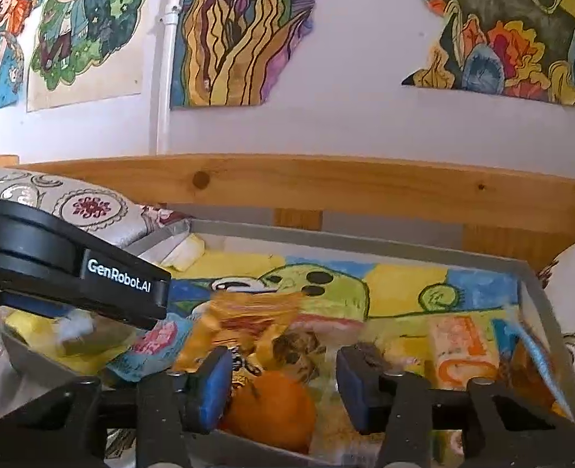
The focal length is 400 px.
- I want to know how far the point at x=113, y=259 is from the camera. Answer in millimeters. Roughly is fine. Leave out the unit.
= 129
- Which lies at a shorter distance from the camera: the point at x=500, y=209 or the point at x=149, y=13?
= point at x=500, y=209
- For my depth test, please say which of the point at x=174, y=281 and the point at x=124, y=401 is the farther object.
= point at x=174, y=281
- How far does the point at x=275, y=200 lie from the point of view of this shot, in millimeters? Roughly is fine. Leave out the unit.
= 413
- Not the pixel distance, the real one: how far is the point at x=149, y=13 from the point at x=113, y=259, in millimeters? Roughly is fine. Leave out the unit.
= 506
